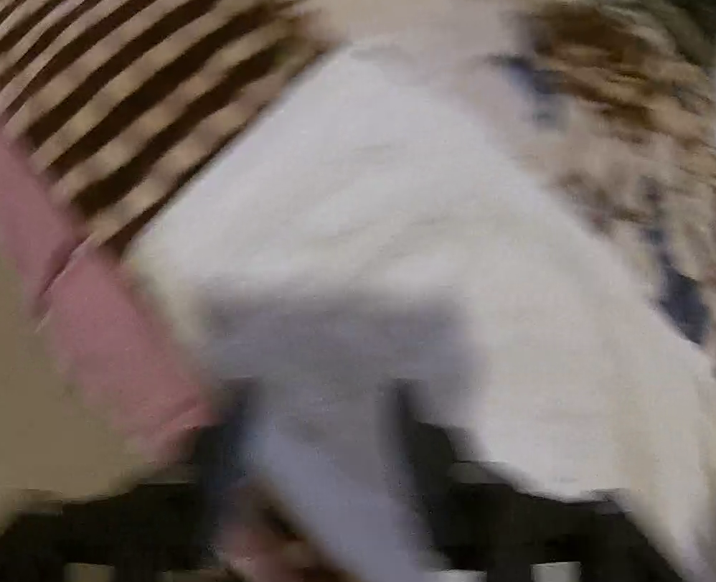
What is the true 3D distance from the surface at column 510, row 202 to the surface at column 400, row 34 in cm?
Answer:
12.0
Depth check: which is nearer the camera, the surface at column 49, row 31 or the surface at column 643, row 192?
Answer:
surface at column 49, row 31
Guess how far the surface at column 349, row 270 is from the lens. [cm]
Answer:
19.5
